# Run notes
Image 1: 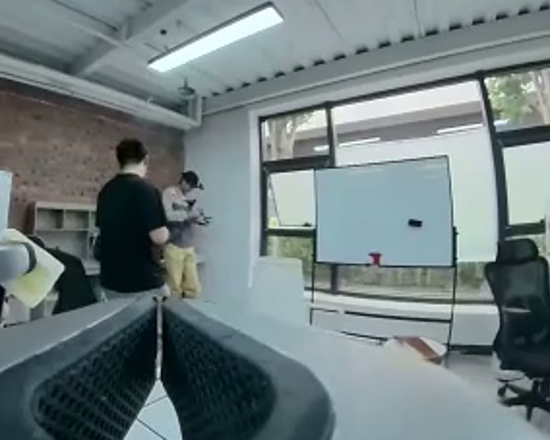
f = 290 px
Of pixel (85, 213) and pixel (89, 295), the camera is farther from pixel (85, 213).
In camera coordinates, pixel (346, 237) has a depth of 2.9 metres.
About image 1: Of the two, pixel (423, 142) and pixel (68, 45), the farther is pixel (423, 142).
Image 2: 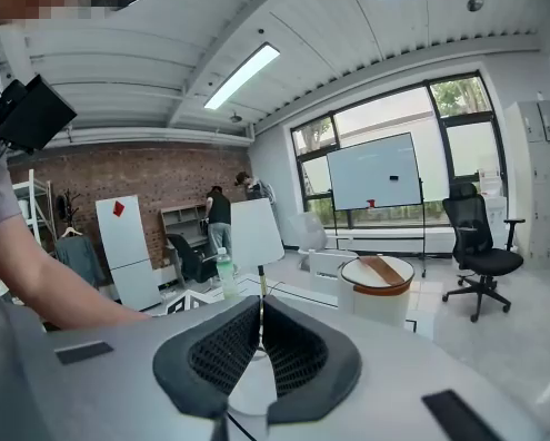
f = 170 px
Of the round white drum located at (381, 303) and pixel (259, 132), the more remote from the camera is pixel (259, 132).
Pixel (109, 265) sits 1.4 metres from the camera.
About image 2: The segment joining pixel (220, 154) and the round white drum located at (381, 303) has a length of 3.6 metres.
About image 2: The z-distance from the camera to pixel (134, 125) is 2.0 metres.
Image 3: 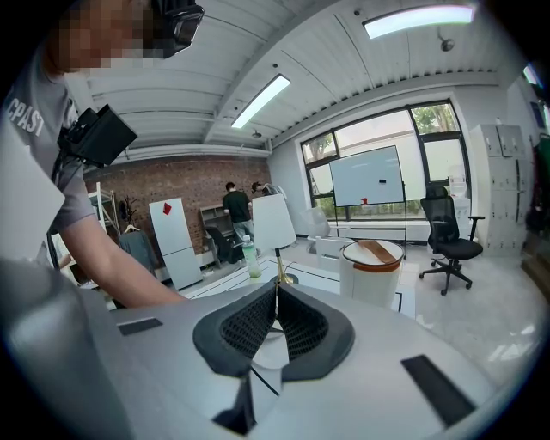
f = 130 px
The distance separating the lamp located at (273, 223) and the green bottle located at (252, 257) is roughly 0.3 metres.
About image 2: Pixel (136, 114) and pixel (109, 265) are 2.3 metres apart.
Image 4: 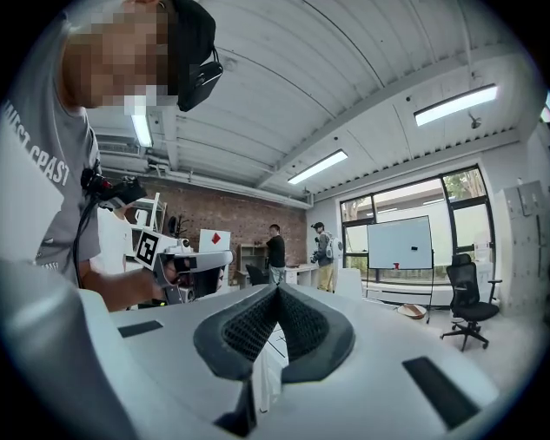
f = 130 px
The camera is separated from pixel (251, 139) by 1.9 metres.
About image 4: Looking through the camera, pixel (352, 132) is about 1.5 metres away.
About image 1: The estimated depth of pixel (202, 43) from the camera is 1.8 metres.
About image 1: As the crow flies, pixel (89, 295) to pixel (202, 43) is 1.9 metres.
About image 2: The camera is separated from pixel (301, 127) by 3.1 metres.
